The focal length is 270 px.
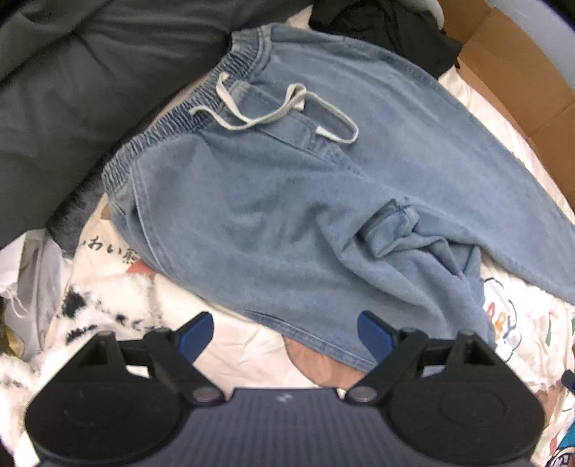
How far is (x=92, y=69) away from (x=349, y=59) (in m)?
0.356

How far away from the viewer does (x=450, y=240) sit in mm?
313

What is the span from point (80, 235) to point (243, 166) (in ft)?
0.799

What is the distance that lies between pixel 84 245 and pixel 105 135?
0.141 m

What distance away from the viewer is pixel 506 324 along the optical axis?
341mm

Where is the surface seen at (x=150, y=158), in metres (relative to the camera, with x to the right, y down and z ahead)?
(-0.148, -0.099, 0.251)

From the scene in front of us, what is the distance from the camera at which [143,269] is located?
26.5 cm

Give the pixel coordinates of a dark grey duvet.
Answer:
(71, 90)

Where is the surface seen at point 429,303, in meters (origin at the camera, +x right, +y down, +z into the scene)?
(0.171, 0.065, 0.282)

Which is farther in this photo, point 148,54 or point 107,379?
point 148,54

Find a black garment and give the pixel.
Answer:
(387, 29)

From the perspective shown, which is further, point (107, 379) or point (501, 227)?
point (501, 227)

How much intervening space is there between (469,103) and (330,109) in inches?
13.95

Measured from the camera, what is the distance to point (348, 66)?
323mm

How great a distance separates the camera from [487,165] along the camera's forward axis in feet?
1.216

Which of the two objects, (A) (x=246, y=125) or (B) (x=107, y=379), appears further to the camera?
(A) (x=246, y=125)

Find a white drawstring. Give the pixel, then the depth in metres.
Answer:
(280,111), 0.295 metres

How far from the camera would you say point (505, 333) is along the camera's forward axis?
0.339 meters

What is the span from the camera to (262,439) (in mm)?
44

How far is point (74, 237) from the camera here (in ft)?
0.919
